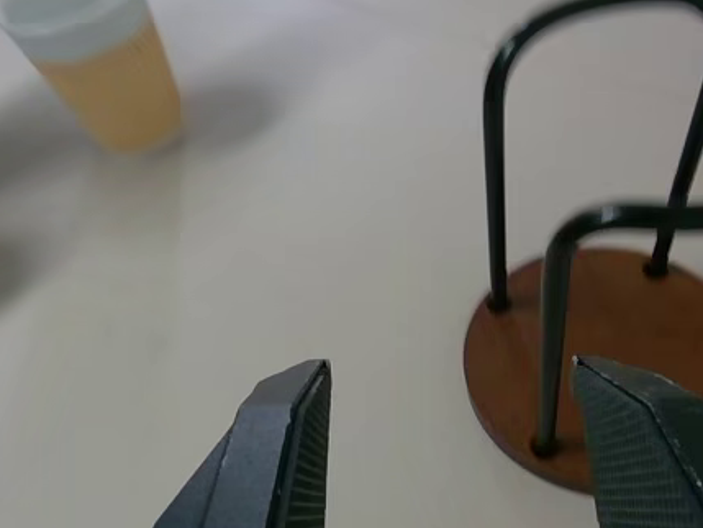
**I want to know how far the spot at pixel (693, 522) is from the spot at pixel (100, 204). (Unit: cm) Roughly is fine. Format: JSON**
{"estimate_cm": 35}

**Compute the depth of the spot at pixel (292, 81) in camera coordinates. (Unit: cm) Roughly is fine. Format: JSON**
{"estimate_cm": 41}

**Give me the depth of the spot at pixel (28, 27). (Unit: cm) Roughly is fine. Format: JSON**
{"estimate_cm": 33}

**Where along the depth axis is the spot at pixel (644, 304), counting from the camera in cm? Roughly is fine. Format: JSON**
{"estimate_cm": 25}

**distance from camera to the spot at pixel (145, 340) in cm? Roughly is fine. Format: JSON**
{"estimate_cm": 29}

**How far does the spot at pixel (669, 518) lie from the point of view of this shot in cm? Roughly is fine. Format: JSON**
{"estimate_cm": 7}

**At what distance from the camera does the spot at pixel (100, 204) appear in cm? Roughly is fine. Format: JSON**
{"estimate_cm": 36}

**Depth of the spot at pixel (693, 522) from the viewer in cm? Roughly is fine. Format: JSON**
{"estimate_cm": 6}

